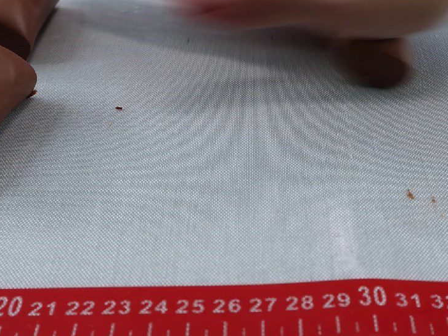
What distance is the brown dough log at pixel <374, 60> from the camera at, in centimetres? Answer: 40.9 cm.
